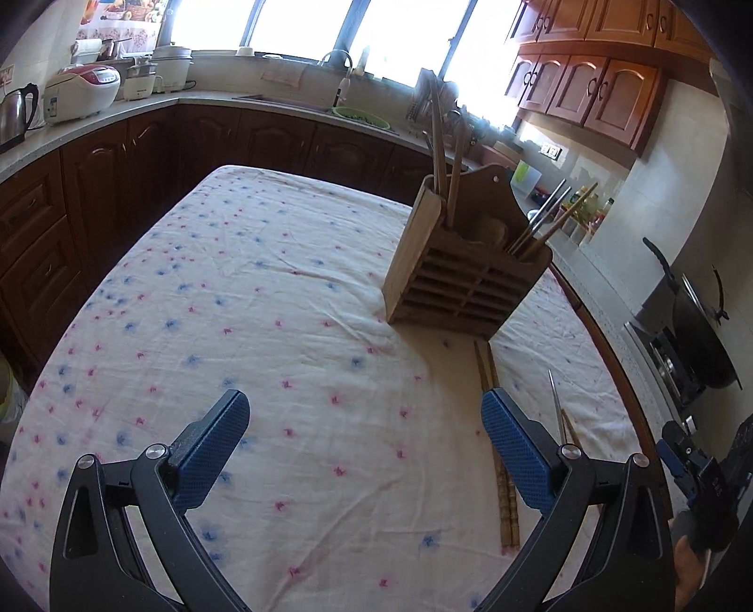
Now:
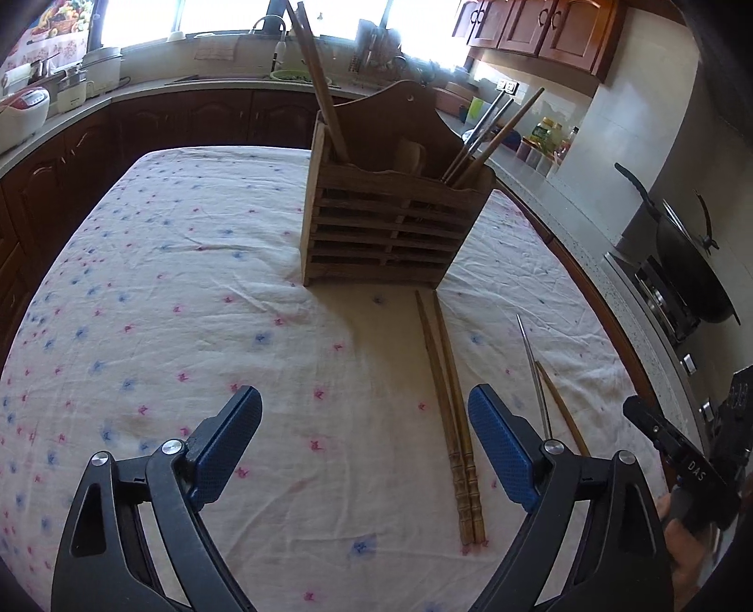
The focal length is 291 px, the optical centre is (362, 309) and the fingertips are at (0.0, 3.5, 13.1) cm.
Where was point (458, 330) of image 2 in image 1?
[505, 376]
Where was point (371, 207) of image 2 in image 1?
[460, 268]
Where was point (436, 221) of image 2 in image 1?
[502, 285]
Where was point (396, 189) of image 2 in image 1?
[481, 257]
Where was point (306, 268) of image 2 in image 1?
[395, 309]
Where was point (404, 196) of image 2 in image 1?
[486, 263]
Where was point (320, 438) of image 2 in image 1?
[404, 448]
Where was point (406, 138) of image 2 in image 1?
[489, 213]
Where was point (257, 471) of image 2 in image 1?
[353, 471]
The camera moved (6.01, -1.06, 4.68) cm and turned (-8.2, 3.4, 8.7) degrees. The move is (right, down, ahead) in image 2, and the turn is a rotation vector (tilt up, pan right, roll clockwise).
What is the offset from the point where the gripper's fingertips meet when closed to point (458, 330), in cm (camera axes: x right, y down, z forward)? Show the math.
Match in image 1: (505, 376)
Lens distortion: too large to triangulate
Depth by eye ≈ 26.8 cm
Right of the camera ≈ 9.3 cm
Down from the camera ≈ 2.0 cm
From the fingertips = (right, down, depth) - fingertips = (9.3, 2.0, 26.8) - (0.0, 3.5, 13.1) = (9.3, -1.5, 13.7) cm
Between the fingers? no
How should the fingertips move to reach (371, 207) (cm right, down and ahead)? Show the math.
Match in image 1: (460, 268)
Lens distortion: too large to triangulate
Depth by eye ≈ 21.0 cm
Right of the camera ≈ 0.7 cm
Down from the camera ≈ -7.7 cm
From the fingertips = (right, down, depth) - fingertips = (0.7, -7.7, 21.0) - (0.0, 3.5, 13.1) = (0.7, -11.2, 7.9) cm
Between the fingers? no
